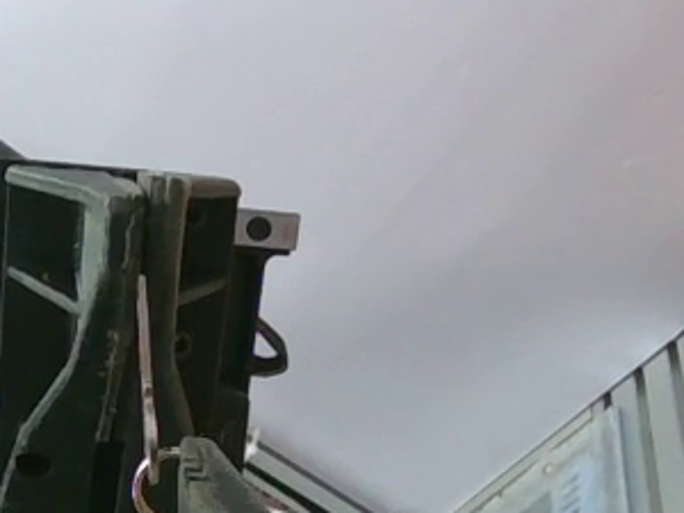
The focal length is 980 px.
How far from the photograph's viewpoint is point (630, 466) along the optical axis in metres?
0.68

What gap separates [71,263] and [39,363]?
0.082 feet

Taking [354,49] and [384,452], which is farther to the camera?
[384,452]

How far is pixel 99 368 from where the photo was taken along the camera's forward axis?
0.580ft

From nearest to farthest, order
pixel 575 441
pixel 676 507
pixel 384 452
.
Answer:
pixel 676 507 → pixel 575 441 → pixel 384 452

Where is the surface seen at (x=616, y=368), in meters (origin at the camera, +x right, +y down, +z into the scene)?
(0.189, 0.082, 0.752)

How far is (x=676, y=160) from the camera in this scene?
666 mm

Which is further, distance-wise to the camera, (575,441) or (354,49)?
(575,441)

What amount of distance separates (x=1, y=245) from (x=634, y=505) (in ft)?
1.73

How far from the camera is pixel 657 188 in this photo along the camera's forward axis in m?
0.68

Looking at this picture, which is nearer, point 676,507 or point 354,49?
point 676,507

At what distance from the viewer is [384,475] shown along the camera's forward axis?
2.751 ft

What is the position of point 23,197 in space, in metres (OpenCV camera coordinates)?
(-0.070, -0.013, 0.210)

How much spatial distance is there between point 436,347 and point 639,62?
0.802 ft

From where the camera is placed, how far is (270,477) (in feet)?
2.73

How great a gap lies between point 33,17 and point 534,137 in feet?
1.13

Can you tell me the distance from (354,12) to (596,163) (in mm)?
180

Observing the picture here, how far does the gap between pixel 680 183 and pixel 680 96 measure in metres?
0.06

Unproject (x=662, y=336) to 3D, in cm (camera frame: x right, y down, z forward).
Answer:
(21.3, 5.7, 73.2)

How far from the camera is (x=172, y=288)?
160 mm

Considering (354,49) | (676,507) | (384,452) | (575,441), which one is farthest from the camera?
(384,452)

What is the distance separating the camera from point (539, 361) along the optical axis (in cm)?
75.9

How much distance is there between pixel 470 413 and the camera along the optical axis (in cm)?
79.4
